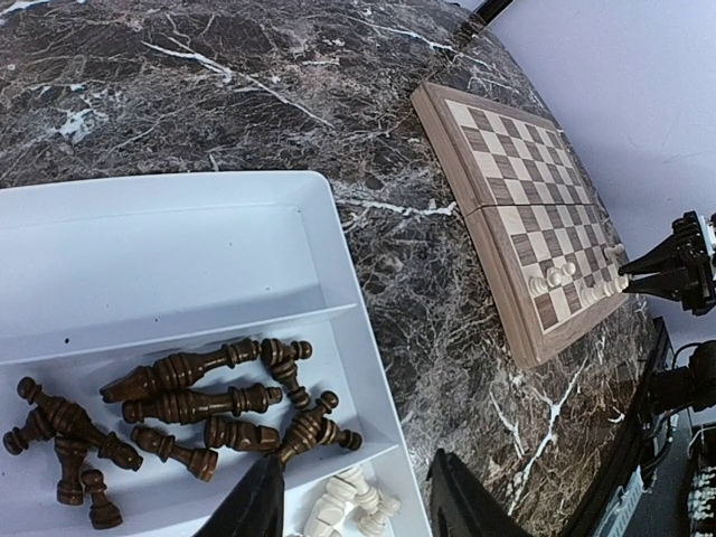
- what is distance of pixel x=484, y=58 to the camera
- 0.521 metres
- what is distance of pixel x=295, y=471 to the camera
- 0.182 metres
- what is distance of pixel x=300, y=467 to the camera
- 0.189 metres
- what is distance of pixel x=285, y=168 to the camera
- 0.257 metres
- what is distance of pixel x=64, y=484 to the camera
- 0.120 metres
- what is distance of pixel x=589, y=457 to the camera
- 0.321 metres
